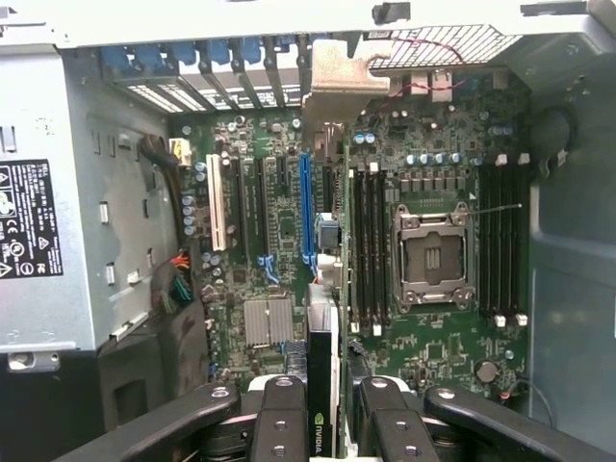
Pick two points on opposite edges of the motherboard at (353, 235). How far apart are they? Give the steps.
True size ≈ 31.8 cm
Edge pixels: (186, 237), (527, 233)
Apparent size = sqrt((527 - 186)^2 + (237 - 233)^2) = 341 px
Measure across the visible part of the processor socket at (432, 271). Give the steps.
True size ≈ 8.2 cm
Edge pixels: (430, 215), (434, 303)
Apparent size = sqrt((434 - 430)^2 + (303 - 215)^2) = 88 px
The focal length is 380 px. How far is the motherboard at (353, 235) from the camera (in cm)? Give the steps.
Depth = focal length * true size / apparent size = 380 * 31.8 / 341 = 35.4 cm
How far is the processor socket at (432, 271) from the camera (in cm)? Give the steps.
Depth = focal length * true size / apparent size = 380 * 8.2 / 88 = 35.4 cm
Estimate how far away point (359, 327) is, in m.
0.347
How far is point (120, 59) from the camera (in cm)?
22.6
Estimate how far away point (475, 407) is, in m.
0.093
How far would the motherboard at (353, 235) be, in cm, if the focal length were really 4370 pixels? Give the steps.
Depth = focal length * true size / apparent size = 4370 * 31.8 / 341 = 407.5 cm
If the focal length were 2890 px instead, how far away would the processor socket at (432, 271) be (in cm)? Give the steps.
Depth = focal length * true size / apparent size = 2890 * 8.2 / 88 = 269.3 cm
